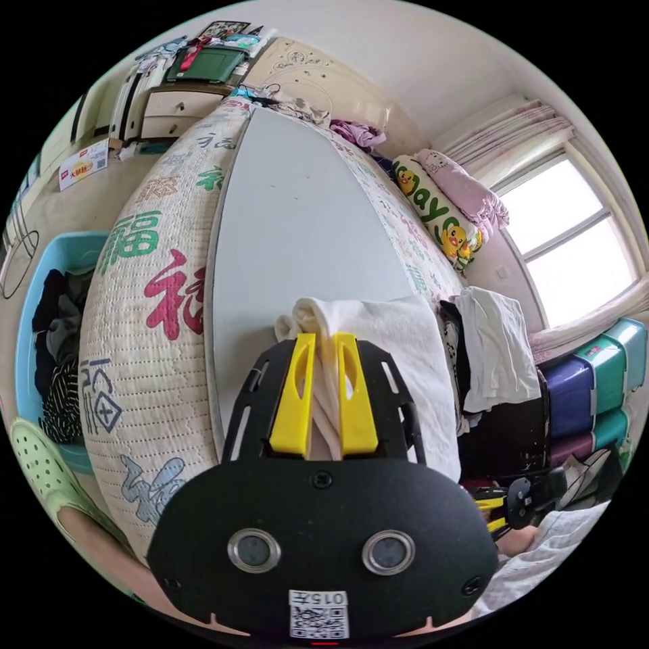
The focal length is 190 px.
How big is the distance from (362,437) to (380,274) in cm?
39.3

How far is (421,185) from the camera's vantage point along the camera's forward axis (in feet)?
3.634

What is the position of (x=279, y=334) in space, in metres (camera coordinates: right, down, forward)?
(-0.050, 0.004, 0.200)

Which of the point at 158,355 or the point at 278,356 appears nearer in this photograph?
the point at 278,356

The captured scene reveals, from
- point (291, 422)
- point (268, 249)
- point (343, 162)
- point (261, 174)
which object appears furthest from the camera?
point (343, 162)

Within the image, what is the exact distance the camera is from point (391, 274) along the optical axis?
437 millimetres

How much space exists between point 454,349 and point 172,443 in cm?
73.8

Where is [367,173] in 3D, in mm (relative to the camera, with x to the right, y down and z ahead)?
(247, -937, 884)

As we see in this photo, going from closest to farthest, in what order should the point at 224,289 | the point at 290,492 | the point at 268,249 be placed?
1. the point at 290,492
2. the point at 224,289
3. the point at 268,249

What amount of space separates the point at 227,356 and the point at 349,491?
0.559 feet

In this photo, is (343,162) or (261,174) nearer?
(261,174)

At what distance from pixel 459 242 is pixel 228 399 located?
1.539 m

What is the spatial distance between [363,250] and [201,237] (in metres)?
0.327

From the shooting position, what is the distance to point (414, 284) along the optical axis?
1.856 feet

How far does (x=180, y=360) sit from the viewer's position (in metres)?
0.157

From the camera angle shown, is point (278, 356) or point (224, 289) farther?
point (224, 289)

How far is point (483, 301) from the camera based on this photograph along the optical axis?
0.490m

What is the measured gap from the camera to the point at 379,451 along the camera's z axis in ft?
0.195

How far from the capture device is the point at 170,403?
13.6 centimetres

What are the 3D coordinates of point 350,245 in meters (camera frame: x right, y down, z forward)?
(0.052, -0.182, 0.380)

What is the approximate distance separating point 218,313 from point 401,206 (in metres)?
1.231

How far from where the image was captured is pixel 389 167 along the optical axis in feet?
4.262

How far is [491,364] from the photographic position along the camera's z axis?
440mm
